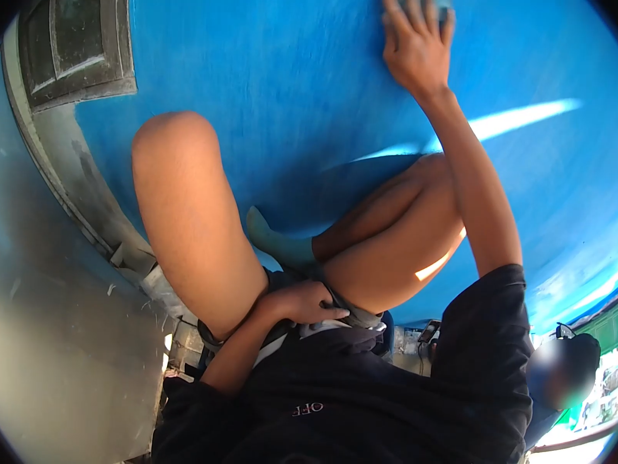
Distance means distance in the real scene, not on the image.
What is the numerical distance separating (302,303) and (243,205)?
30.7cm

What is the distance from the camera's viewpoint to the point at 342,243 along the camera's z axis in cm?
45.1

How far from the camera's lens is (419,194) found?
342 millimetres

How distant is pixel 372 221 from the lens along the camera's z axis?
400 millimetres

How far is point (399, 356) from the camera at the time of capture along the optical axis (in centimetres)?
94.4

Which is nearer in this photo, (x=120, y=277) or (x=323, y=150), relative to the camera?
(x=323, y=150)

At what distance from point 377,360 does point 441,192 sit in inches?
12.72

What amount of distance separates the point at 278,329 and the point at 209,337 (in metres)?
0.14

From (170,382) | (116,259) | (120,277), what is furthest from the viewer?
(116,259)

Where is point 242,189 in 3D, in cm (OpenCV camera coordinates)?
(-15.2, -9.8, 52.4)

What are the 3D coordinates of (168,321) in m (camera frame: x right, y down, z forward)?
(-0.588, 0.372, 0.818)

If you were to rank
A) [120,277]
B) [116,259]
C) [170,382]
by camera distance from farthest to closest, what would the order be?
[116,259] > [120,277] > [170,382]

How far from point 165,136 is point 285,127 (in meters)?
0.25

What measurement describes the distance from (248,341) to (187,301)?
0.12 metres

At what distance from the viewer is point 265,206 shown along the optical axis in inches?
21.79

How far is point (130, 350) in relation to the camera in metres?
0.58

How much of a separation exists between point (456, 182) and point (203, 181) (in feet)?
0.97

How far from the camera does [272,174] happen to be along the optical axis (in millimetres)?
474

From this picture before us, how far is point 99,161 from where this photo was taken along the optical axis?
1.748ft

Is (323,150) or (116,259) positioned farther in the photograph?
(116,259)

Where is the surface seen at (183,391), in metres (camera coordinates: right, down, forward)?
(-0.208, 0.264, 0.286)

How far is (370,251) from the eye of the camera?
1.284 feet

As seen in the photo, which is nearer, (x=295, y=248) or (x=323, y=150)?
(x=323, y=150)
